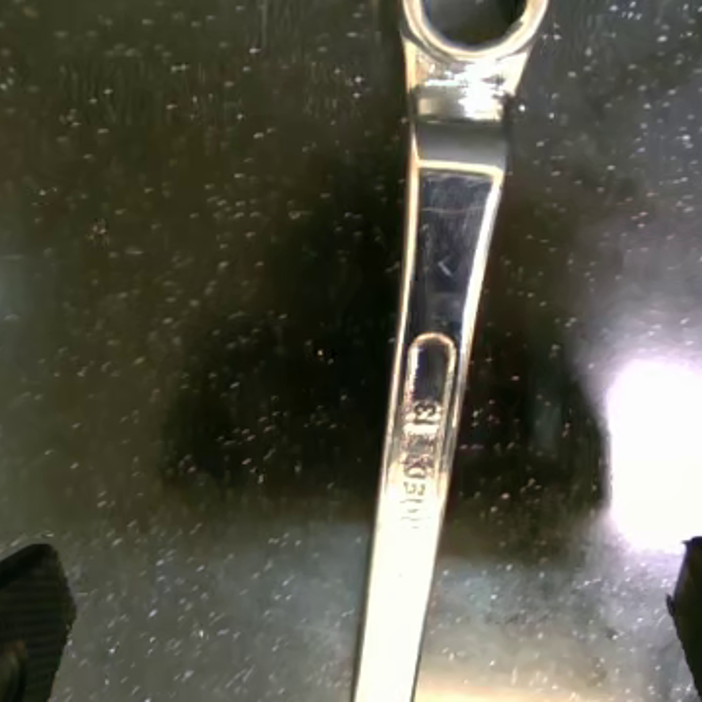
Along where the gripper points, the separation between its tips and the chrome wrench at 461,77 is 4.1 centimetres.
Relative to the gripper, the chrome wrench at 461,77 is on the right.
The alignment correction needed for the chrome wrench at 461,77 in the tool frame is 1.4 centimetres right and 6.9 centimetres up.
